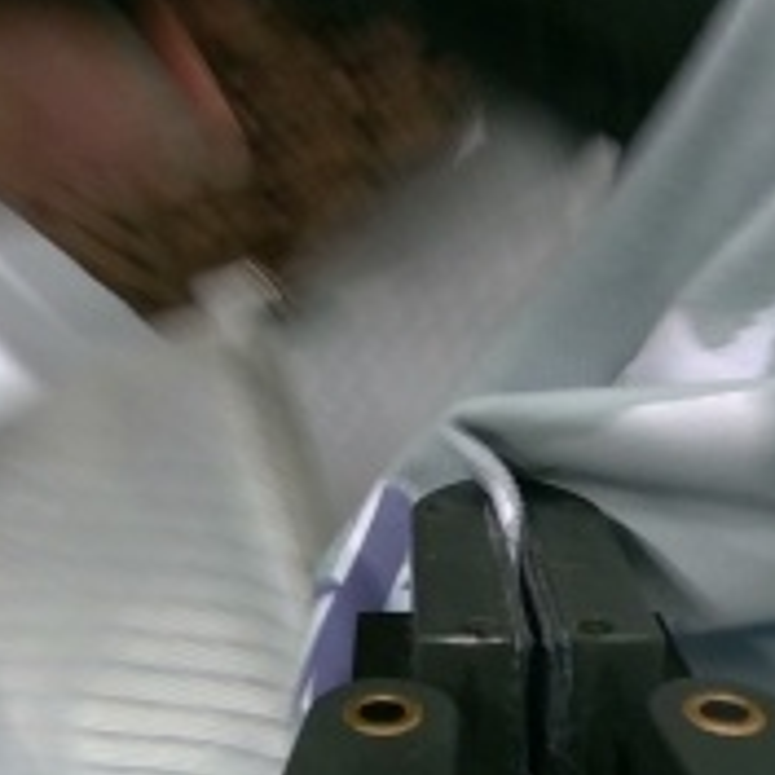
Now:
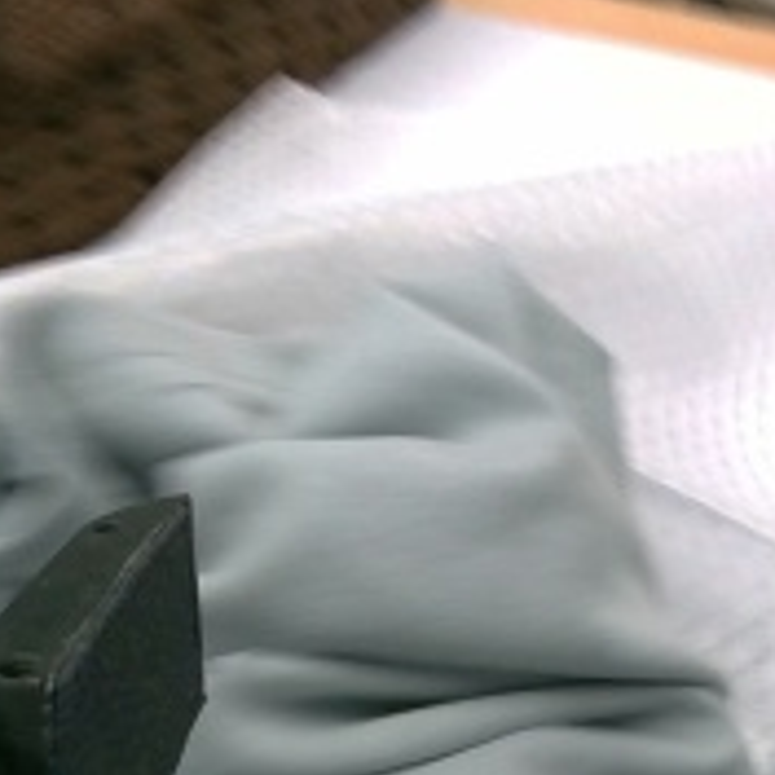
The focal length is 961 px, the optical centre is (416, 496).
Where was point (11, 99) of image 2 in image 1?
out of view
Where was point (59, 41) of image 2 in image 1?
out of view
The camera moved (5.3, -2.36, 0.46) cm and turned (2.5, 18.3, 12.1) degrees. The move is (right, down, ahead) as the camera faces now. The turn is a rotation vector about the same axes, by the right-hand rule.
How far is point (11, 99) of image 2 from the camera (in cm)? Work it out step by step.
In image 1: out of view, so can't triangulate
Depth: about 24.5 cm
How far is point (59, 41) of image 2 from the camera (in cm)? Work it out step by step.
In image 1: out of view, so can't triangulate
Depth: about 25.0 cm
